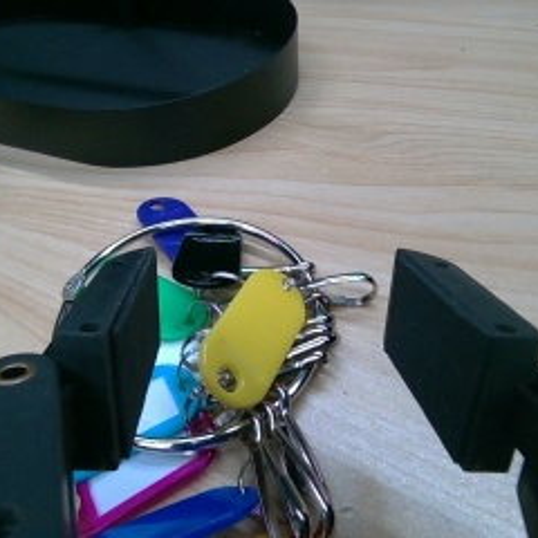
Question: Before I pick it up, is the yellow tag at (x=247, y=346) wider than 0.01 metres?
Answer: Yep

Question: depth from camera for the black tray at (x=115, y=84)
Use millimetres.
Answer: 289 millimetres

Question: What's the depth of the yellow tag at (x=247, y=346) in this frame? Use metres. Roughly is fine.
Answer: 0.13 metres

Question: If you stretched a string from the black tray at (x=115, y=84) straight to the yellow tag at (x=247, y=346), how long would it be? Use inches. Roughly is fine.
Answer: 9 inches

